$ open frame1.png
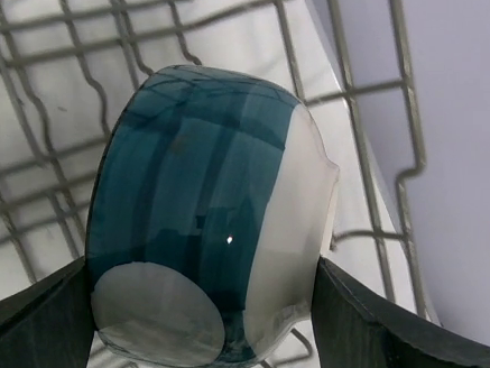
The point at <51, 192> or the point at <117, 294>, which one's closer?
The point at <117, 294>.
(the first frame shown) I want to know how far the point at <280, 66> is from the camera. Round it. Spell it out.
Thirty centimetres.
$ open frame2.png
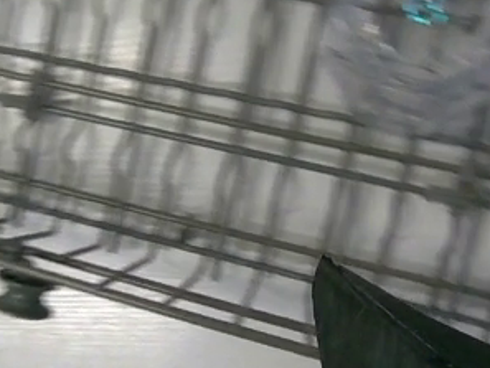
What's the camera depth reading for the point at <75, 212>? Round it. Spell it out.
Thirty-six centimetres.
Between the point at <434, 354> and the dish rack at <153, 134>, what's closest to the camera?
The point at <434, 354>.
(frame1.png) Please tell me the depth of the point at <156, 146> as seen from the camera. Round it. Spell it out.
Twelve centimetres.
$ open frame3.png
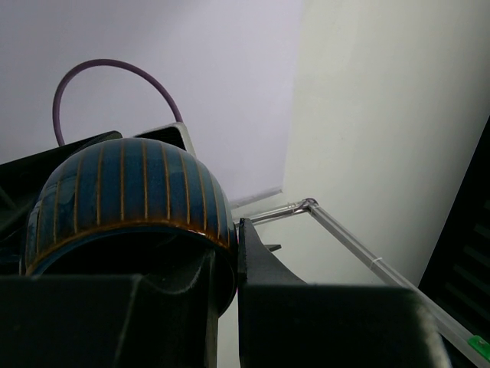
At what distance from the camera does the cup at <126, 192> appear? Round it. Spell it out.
Ten centimetres.
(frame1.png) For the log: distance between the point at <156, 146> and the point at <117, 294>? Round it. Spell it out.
Four centimetres.
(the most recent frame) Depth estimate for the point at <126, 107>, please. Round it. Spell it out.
Sixty-six centimetres.
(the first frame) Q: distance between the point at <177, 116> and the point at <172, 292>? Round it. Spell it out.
Five centimetres.
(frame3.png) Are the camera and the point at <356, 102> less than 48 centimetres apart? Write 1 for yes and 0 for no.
0
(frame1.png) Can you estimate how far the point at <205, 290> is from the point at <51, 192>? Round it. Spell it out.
Twelve centimetres.
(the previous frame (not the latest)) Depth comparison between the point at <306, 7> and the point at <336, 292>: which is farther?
The point at <306, 7>.
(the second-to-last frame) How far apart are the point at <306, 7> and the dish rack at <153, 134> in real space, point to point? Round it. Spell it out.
Ten centimetres.
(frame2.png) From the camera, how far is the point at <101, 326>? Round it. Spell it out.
Thirty-seven centimetres.
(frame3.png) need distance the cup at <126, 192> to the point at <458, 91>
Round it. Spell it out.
One hundred forty-six centimetres.
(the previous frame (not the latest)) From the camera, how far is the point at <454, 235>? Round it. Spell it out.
Thirty-four centimetres.
